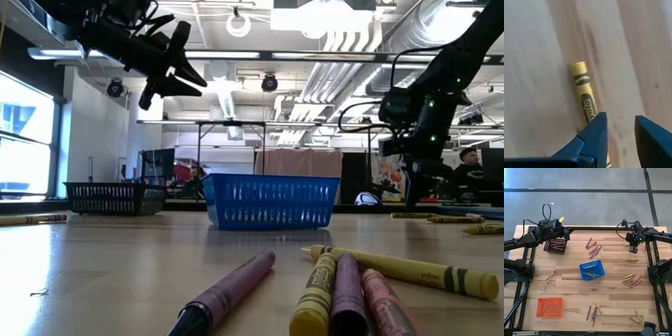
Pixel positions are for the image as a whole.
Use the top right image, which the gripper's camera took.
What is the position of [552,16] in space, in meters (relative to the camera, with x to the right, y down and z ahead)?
(-0.021, -0.041, 0.122)

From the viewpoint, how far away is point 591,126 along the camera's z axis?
0.277 feet

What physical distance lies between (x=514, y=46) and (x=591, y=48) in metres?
0.05

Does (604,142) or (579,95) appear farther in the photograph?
(579,95)

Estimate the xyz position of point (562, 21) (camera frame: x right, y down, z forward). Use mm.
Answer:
(-16, -39, 123)

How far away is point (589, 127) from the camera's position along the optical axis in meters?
0.08

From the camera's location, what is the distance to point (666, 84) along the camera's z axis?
0.442 feet

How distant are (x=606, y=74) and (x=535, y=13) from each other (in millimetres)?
57

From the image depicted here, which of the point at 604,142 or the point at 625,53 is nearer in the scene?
the point at 604,142

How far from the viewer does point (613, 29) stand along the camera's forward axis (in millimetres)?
127

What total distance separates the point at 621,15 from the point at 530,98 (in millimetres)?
79

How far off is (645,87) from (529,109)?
0.255 feet

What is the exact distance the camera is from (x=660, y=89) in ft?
0.44

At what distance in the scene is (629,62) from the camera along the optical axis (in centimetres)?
13.0

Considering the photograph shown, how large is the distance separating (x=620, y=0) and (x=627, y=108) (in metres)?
0.07

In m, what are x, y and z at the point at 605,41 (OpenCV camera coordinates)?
(0.012, -0.028, 0.127)

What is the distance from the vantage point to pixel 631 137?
0.438ft

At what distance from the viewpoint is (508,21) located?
11.8 cm

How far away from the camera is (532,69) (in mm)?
122
